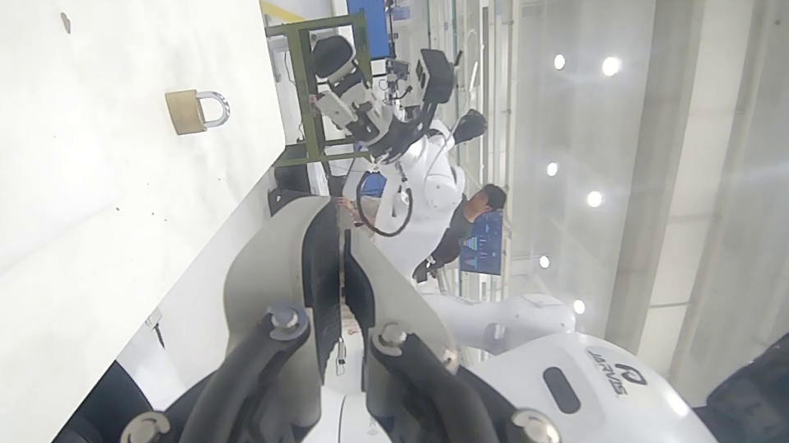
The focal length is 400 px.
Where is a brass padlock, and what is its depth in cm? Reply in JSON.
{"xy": [185, 104], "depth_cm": 41.5}
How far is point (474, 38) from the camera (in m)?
5.233
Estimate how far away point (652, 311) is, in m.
3.935
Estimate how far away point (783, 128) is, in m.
2.724
